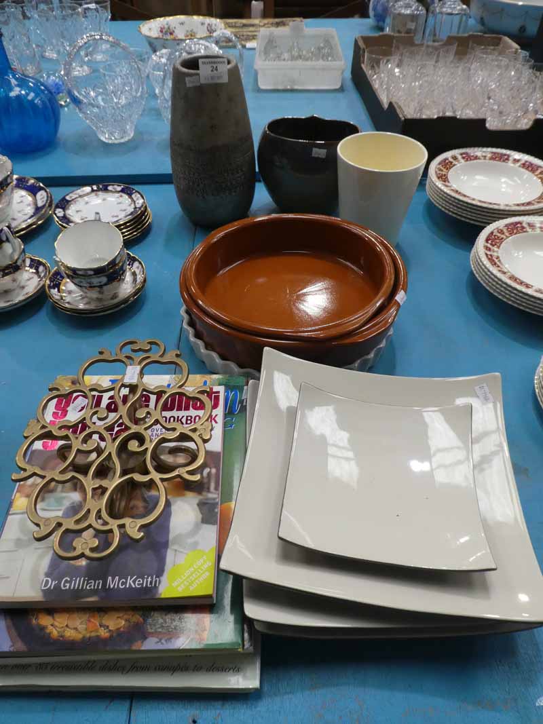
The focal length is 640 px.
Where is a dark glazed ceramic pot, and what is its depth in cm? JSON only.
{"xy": [210, 144], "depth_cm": 88.6}
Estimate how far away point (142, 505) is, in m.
0.610
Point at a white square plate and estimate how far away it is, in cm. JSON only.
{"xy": [383, 483], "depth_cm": 61.2}
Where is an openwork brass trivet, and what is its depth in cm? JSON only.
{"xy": [115, 448], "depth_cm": 59.6}
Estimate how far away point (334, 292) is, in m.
0.841
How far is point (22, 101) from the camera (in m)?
1.126
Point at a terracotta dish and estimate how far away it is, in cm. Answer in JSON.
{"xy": [299, 348], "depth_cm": 70.3}
